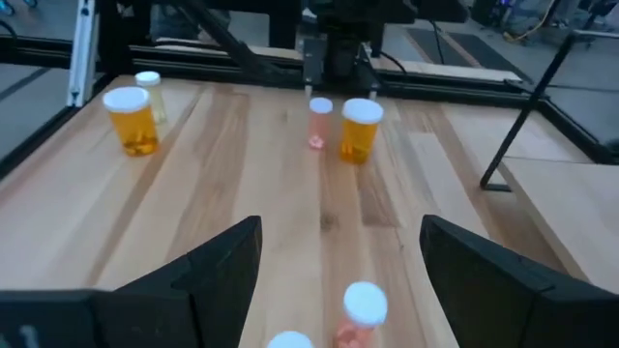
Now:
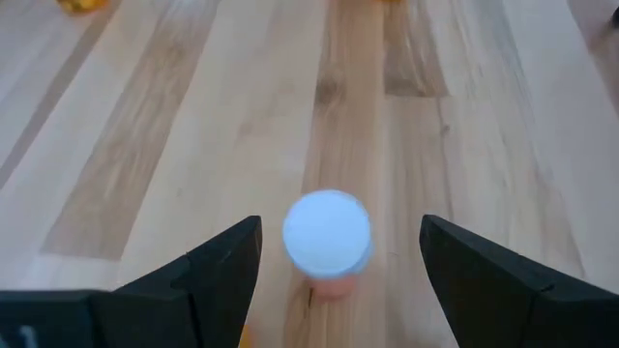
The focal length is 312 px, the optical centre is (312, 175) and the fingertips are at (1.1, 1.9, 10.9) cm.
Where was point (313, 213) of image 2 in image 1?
[358, 294]
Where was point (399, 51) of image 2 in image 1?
[368, 197]
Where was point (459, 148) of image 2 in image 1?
[412, 260]
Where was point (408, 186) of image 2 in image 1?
[387, 285]
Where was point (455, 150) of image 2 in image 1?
[409, 261]
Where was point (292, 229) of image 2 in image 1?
[350, 303]
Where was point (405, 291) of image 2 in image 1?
out of view
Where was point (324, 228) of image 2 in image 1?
[364, 301]
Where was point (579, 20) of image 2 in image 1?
[464, 184]
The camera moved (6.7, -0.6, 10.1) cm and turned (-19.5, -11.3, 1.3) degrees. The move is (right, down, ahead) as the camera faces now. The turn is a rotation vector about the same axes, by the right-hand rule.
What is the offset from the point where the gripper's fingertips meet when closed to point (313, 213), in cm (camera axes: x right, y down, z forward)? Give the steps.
Same point in image 1: (358, 294)
Lens distortion: small
Without the rotation = (358, 294) rotated by (19.5, 11.3, -1.3) degrees = (420, 183)
Shift in x = 420 − 313 = 107 px
Pixels from centre = 420 − 312 = 108 px
Depth = (focal length × move right − pixels from centre × move ahead) / shift = (312 × 6.7 − 108 × 10.1) / 107 = (2090.4 − 1090.8) / 107 = 999.6 / 107 = 9.3 cm
Right of the camera = (x − centre x) × depth / focal length = (313 − 312) × 9.3 / 312 = 0.0 cm
Down from the camera = (y − centre y) × depth / focal length = (213 − 175) × 9.3 / 312 = 1.1 cm
From the fingertips = (right, down, depth) − fingertips = (0.0, 1.1, 9.3) − (1.1, 1.9, 10.9) = (-1.1, -0.8, -1.6) cm
Would closing now pinch that exact spot? maybe
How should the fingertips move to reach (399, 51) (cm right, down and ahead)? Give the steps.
Same point in image 1: (368, 197)
Lens distortion: small
Without the rotation = (368, 197) rotated by (19.5, 11.3, -1.3) degrees = (438, 84)
Shift in x = 438 − 399 = 39 px
Pixels from centre = 438 − 312 = 126 px
Depth = (focal length × move right − pixels from centre × move ahead) / shift = (312 × 6.7 − 126 × 10.1) / 39 = (2090.4 − 1272.6) / 39 = 817.8 / 39 = 21.0 cm
Right of the camera = (x − centre x) × depth / focal length = (399 − 312) × 21.0 / 312 = 5.9 cm
Down from the camera = (y − centre y) × depth / focal length = (51 − 175) × 21.0 / 312 = -8.3 cm
From the fingertips = (right, down, depth) − fingertips = (5.9, -8.3, 21.0) − (1.1, 1.9, 10.9) = (4.8, -10.2, 10.1) cm
Would closing now pinch that exact spot? no
